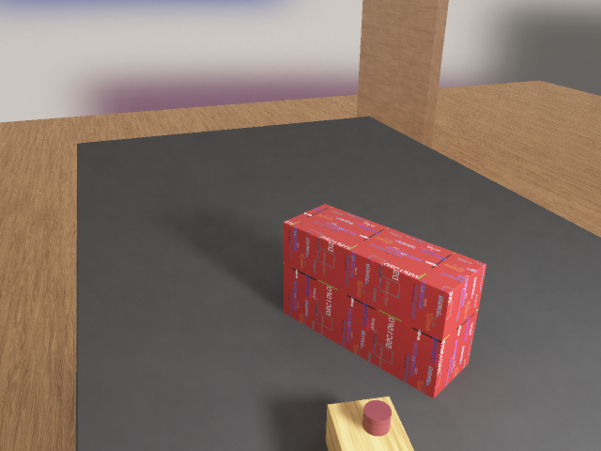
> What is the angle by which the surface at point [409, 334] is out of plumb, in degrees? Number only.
0
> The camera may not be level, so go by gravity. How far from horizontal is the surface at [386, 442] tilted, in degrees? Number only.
0
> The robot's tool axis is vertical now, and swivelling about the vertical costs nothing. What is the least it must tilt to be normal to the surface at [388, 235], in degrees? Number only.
0
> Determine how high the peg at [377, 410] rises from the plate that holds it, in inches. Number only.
0.7
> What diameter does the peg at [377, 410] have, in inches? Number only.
0.9
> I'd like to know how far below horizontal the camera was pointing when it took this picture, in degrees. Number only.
26
